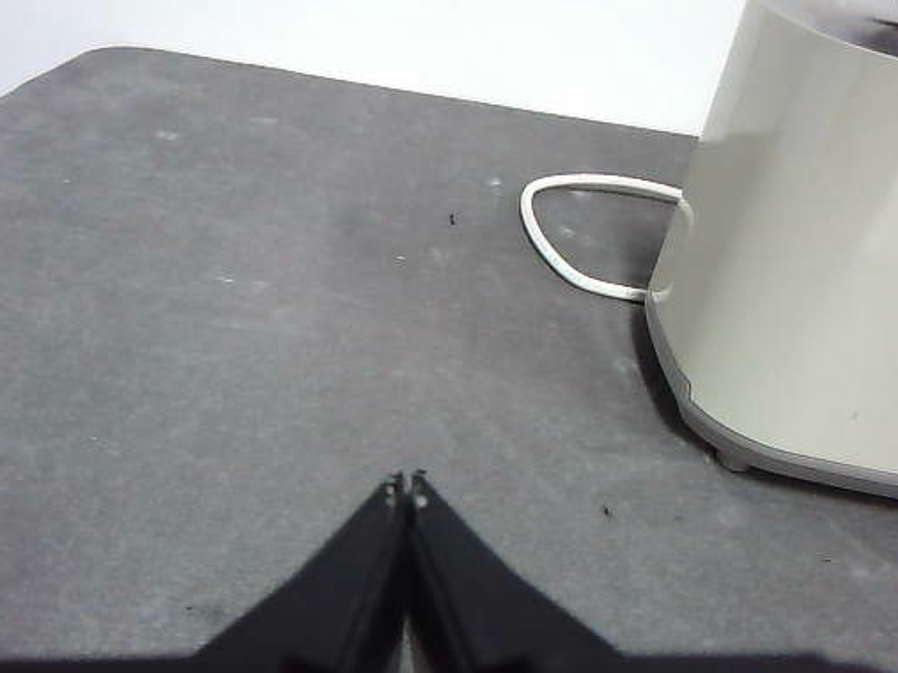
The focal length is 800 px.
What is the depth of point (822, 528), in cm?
31.5
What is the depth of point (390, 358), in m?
0.374
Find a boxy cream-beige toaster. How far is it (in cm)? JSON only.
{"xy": [799, 301], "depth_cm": 29.0}
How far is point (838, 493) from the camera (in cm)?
33.4
